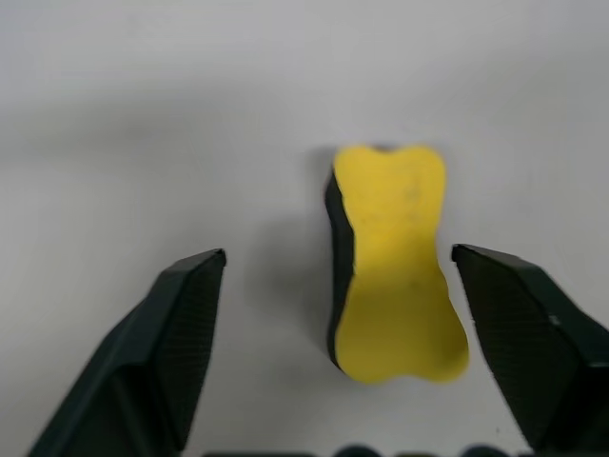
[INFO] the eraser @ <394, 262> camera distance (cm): 10
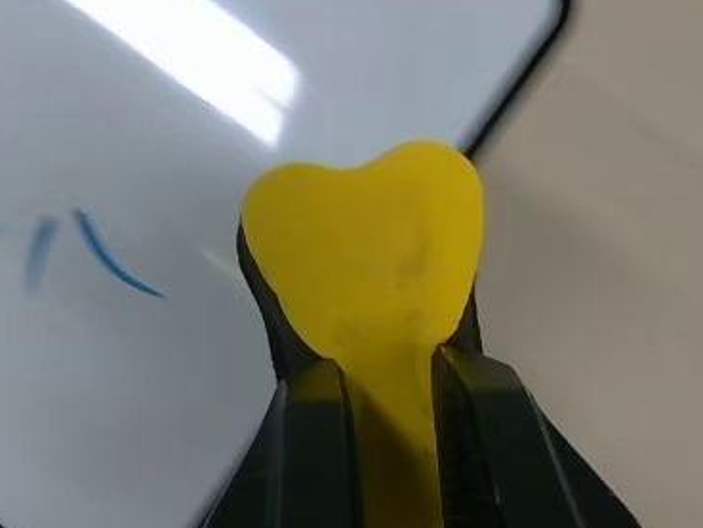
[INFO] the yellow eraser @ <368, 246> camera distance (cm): 11
